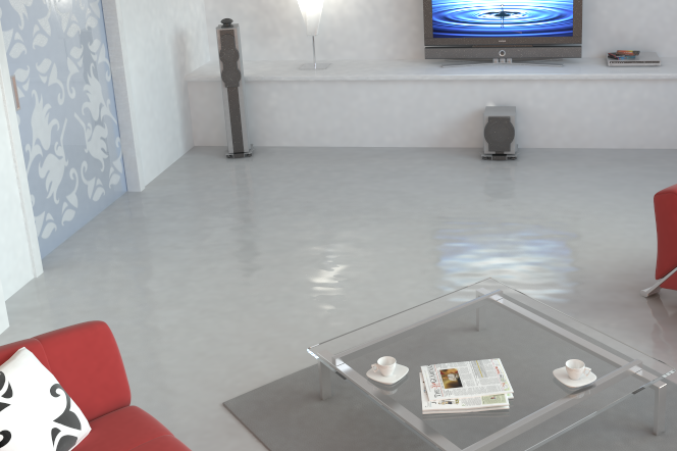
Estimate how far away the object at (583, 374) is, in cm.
371.8
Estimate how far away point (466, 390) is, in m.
3.671
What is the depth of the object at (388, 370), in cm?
379.6
